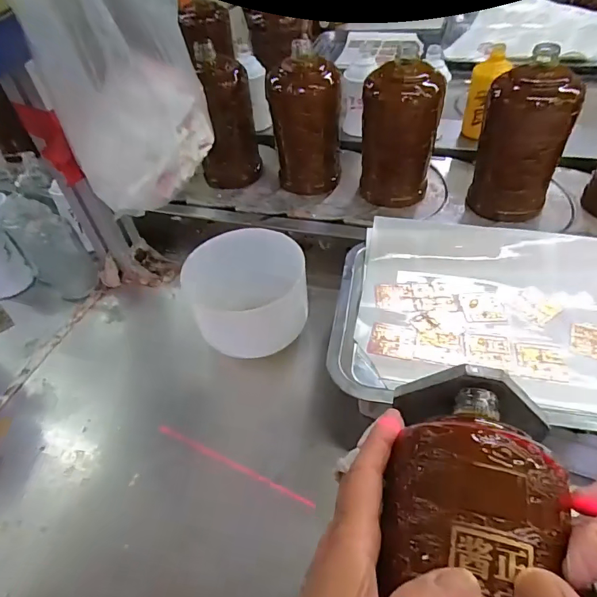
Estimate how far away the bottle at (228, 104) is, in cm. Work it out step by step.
Endpoints: (209, 38), (221, 189)
Real size ≈ 20.8 cm
Size in pixels = √((221 - 209)² + (189 - 38)²) = 151 px
Focal length ≈ 420 px
Distance = focal length · real size / size in pixels = 420 · 20.8 / 151 = 57.9 cm
